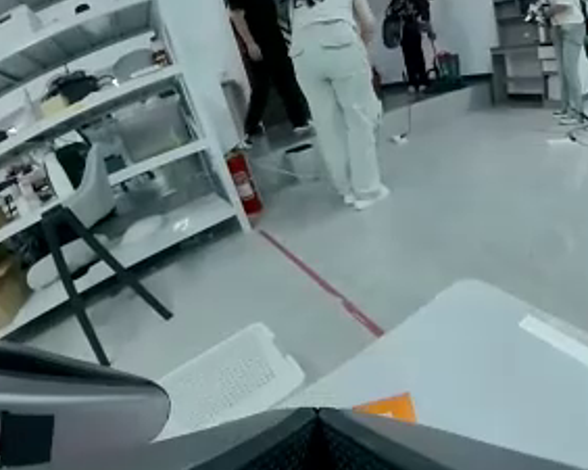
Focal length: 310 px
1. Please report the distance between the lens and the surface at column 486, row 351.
0.275 meters.
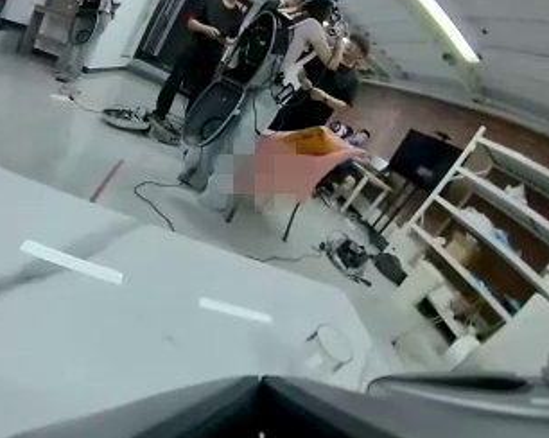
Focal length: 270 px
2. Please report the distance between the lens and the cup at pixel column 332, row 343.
0.402 meters.
